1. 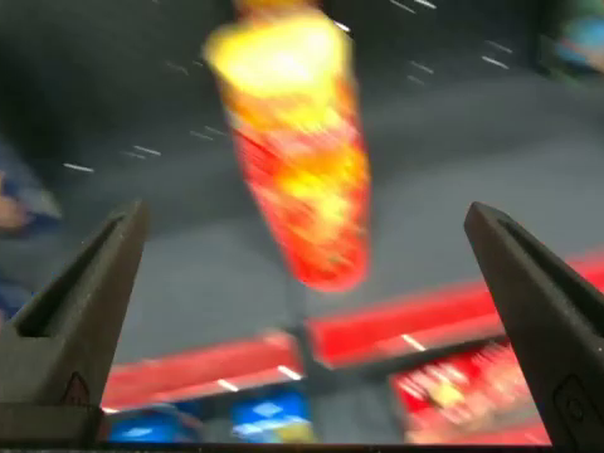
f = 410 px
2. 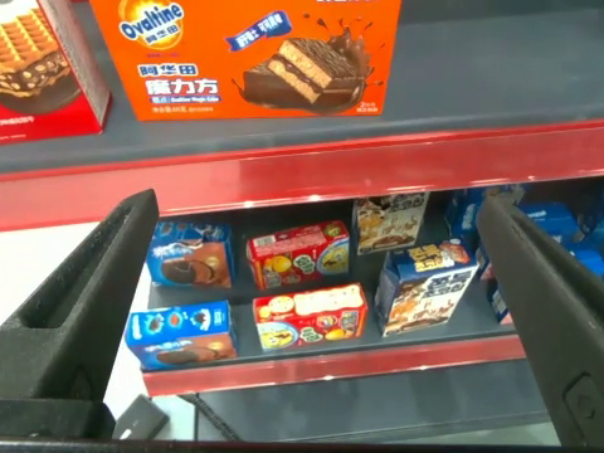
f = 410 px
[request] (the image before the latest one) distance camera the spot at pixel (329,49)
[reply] Around 24.6 centimetres
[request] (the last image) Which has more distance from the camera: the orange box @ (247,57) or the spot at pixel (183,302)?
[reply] The spot at pixel (183,302)
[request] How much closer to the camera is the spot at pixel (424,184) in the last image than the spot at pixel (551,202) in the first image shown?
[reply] 9.5 centimetres
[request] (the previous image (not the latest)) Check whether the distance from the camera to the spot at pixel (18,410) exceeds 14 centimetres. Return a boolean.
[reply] False
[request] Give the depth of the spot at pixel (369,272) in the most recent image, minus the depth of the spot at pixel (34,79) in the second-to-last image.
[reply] 20.2 centimetres
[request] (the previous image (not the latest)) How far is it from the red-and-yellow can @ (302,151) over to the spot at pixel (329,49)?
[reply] Around 6.3 centimetres
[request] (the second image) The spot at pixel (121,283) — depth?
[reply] Around 9.9 centimetres
